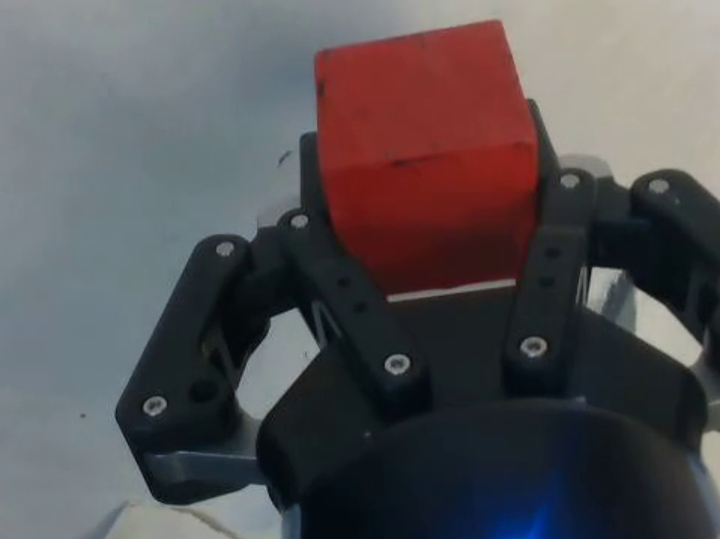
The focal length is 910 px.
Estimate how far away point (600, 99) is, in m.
0.341
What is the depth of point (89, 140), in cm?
36.1
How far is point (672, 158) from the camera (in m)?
0.360
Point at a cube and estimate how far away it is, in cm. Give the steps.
Pixel: (427, 149)
Opposite edges: (321, 180), (539, 143)
Size in the image = sqrt((539 - 321)^2 + (180 - 143)^2) = 221 px
Physical size ≈ 4.1 cm
Distance from the camera = focal length * physical size / size in the image = 910 * 4.1 / 221 = 16.9 cm
